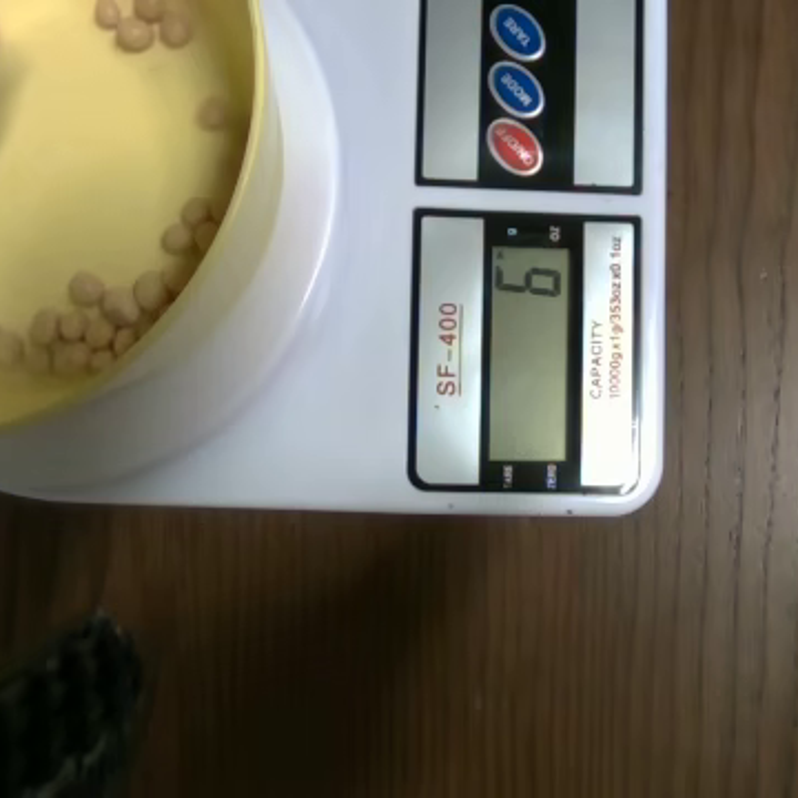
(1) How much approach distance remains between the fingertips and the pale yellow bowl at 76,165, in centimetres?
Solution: 9.1
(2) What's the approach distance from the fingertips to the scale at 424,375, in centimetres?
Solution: 8.8
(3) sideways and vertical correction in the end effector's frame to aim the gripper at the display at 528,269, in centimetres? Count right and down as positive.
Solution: 1.3, -2.3
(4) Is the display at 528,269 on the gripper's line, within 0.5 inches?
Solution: nope
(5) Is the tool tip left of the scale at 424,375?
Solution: nope
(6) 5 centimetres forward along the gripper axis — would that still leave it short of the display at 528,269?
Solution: yep
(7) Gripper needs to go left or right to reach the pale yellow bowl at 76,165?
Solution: left
